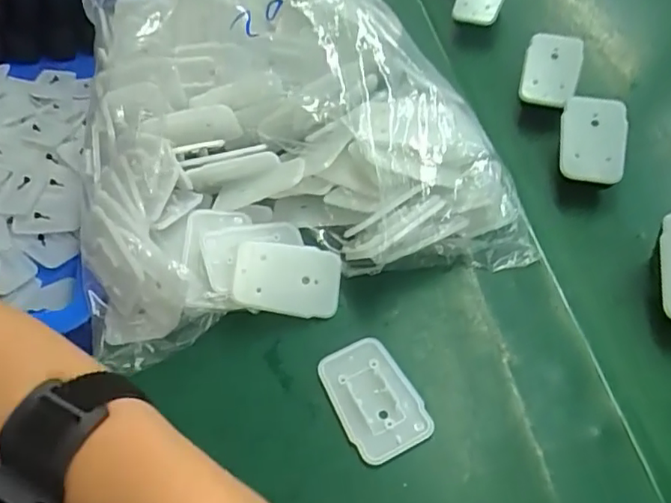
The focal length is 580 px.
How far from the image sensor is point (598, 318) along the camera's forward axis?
36.5 centimetres

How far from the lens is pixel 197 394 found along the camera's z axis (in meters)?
0.342

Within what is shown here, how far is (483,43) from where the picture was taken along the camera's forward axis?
20.48 inches

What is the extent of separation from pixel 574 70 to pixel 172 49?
0.992 ft

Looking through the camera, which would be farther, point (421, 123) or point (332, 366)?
point (421, 123)

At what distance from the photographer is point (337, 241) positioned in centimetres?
39.1

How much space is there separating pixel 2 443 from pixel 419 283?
0.243m

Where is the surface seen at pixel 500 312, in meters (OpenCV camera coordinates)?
(0.101, 0.037, 0.356)

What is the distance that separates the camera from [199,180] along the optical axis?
1.354 ft

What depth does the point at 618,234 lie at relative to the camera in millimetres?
398

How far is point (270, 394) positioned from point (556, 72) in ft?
1.049

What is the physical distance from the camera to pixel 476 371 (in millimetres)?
335

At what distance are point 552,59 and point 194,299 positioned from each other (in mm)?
322

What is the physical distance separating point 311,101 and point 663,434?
28.2 centimetres

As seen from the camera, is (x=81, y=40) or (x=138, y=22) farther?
(x=81, y=40)

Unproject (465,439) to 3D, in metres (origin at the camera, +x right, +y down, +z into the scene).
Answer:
(0.070, 0.100, 0.313)

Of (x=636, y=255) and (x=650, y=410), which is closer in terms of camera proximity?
(x=650, y=410)

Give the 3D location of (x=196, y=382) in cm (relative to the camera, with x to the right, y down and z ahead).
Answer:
(-8.3, 7.8, 34.7)

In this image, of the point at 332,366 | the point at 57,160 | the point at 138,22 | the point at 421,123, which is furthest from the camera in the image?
the point at 57,160

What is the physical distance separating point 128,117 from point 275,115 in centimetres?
10.1

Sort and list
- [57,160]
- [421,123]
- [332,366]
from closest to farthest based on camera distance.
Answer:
[332,366] → [421,123] → [57,160]

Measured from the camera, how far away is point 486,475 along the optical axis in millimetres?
305

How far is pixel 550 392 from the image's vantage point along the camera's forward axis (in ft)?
1.061
